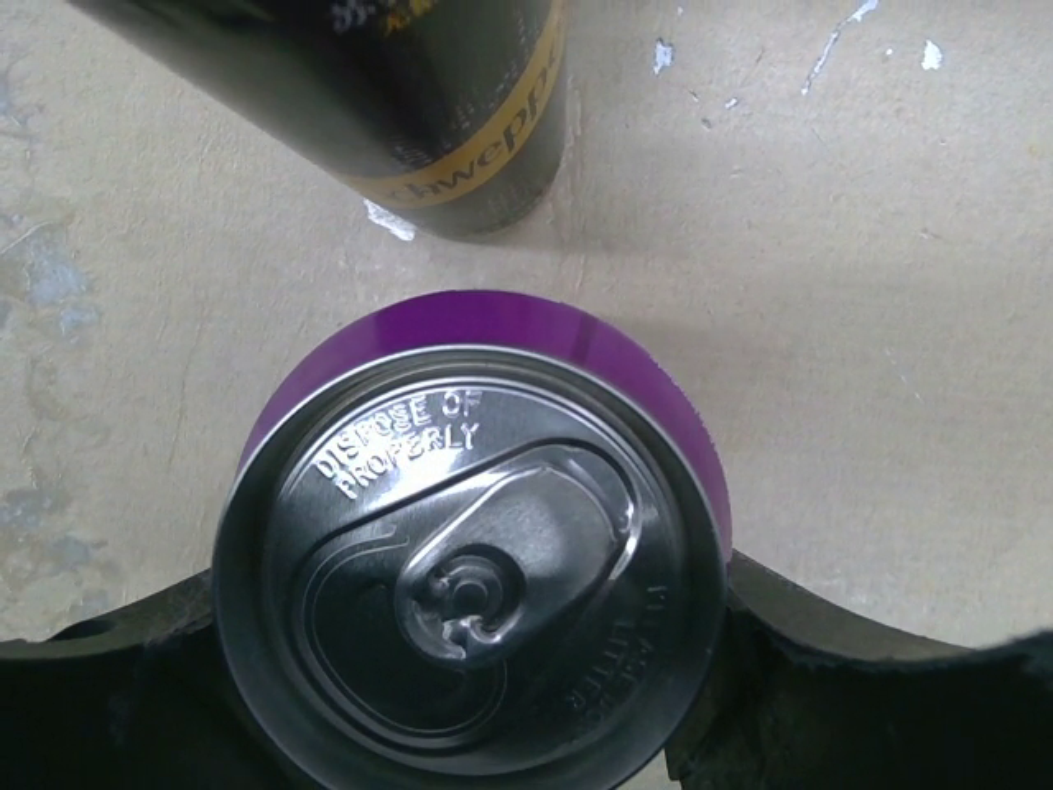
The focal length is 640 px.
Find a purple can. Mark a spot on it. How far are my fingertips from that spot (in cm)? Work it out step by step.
Where the fingertips would meet: at (499, 508), depth ≈ 14.8 cm
Purple can: at (473, 543), depth ≈ 7.6 cm
Ahead = object depth − fingertip depth = 7.6 − 14.8 = -7.2 cm
Right of the fingertips ≈ 0.1 cm
Down from the fingertips ≈ -0.8 cm
Distance = √(ahead² + right² + down²) = √((-7.2)² + 0.1² + (-0.8)²) = 7.2 cm
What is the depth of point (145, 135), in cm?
18.8
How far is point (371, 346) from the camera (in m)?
0.08
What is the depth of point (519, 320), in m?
0.08
